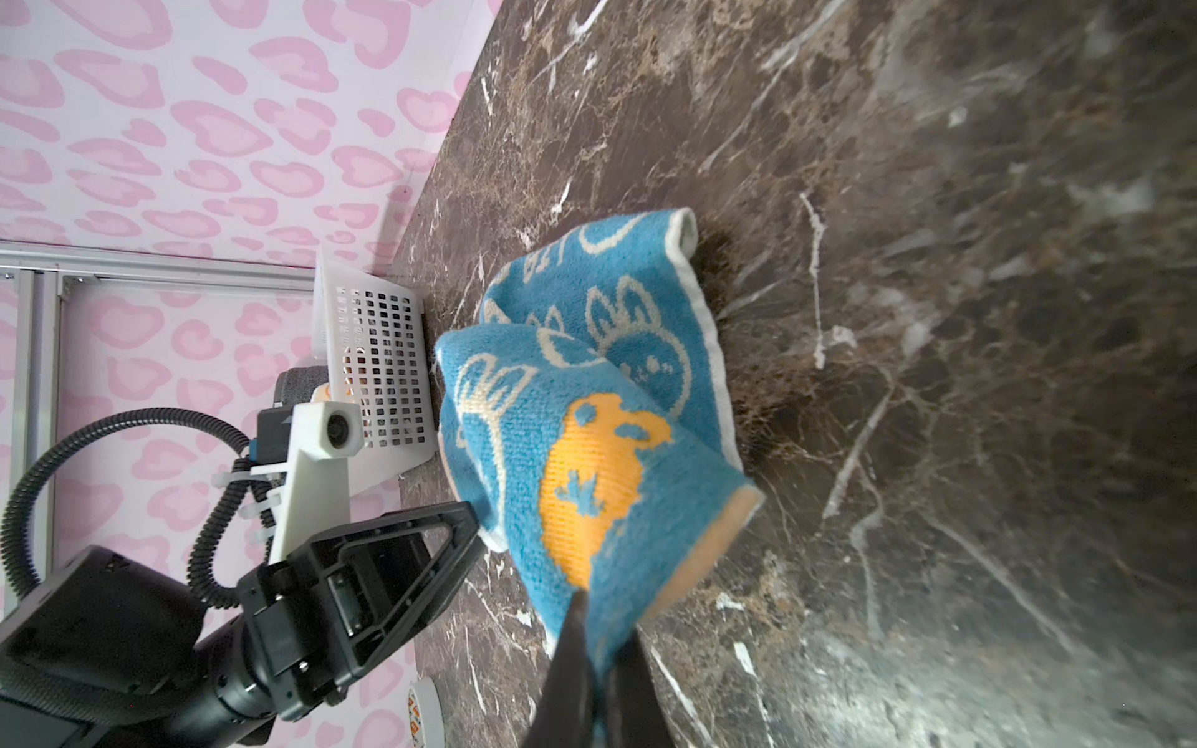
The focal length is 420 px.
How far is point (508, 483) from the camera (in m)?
0.124
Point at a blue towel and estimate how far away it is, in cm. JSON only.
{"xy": [588, 434], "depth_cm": 11.2}
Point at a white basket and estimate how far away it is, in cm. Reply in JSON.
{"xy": [368, 331], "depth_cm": 45.3}
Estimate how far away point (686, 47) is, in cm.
17.7
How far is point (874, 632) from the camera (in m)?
0.129
